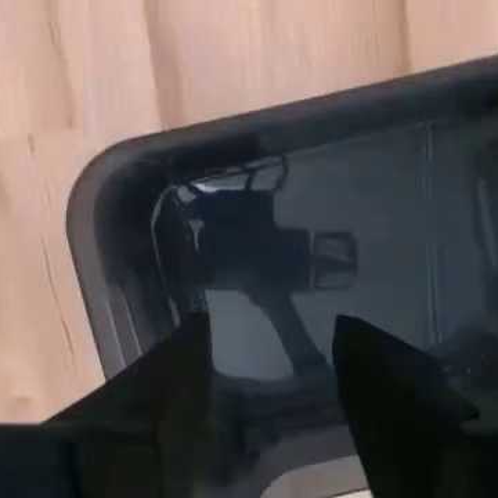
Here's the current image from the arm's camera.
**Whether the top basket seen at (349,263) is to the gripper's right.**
yep

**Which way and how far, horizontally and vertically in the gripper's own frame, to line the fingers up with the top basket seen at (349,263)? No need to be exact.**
5 centimeters right and 3 centimeters down

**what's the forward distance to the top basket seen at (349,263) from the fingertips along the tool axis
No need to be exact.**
13 centimeters

